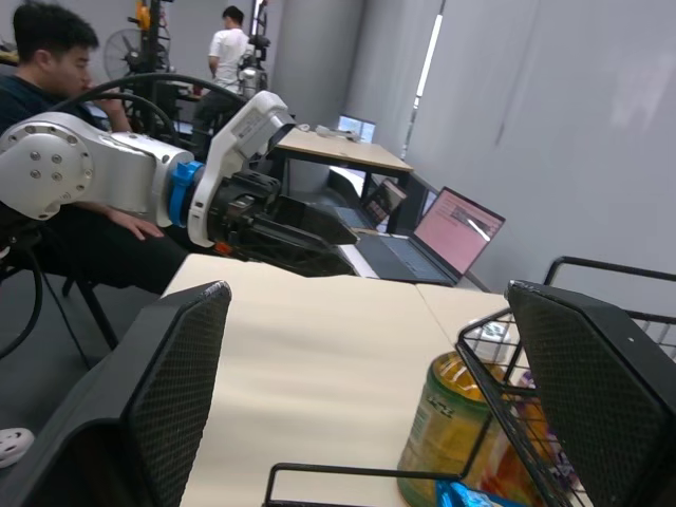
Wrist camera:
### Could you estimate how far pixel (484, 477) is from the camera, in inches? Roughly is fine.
12 in

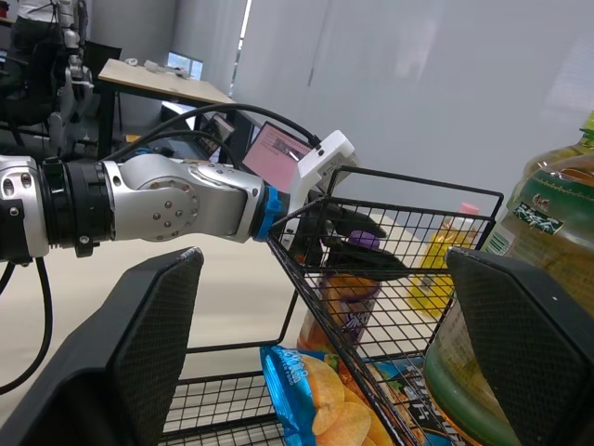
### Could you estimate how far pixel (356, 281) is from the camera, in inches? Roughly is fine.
13 in

